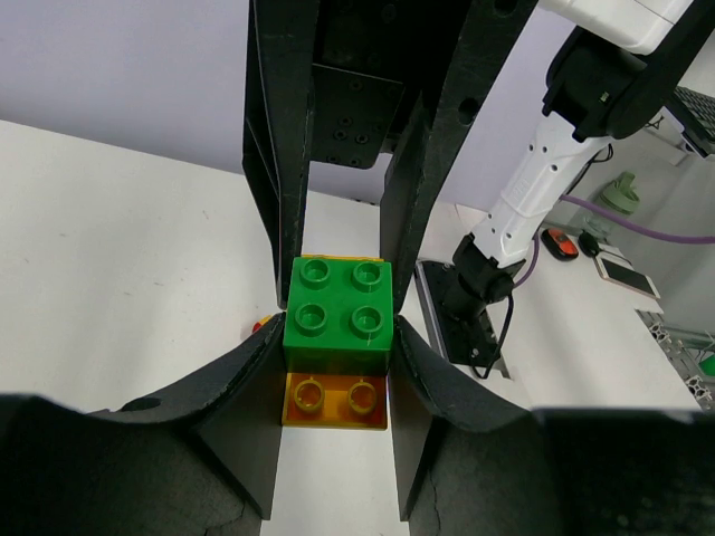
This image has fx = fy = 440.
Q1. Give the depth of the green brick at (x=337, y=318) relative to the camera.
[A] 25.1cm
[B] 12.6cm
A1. [B] 12.6cm

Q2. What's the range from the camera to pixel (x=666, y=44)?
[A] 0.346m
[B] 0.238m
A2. [A] 0.346m

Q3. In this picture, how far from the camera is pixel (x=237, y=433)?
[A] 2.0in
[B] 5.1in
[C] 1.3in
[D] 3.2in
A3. [D] 3.2in

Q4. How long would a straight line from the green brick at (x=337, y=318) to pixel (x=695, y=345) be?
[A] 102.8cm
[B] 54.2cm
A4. [A] 102.8cm

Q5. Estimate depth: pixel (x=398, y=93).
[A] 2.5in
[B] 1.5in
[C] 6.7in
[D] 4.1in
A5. [C] 6.7in

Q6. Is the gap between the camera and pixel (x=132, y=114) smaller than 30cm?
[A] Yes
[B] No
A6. [B] No

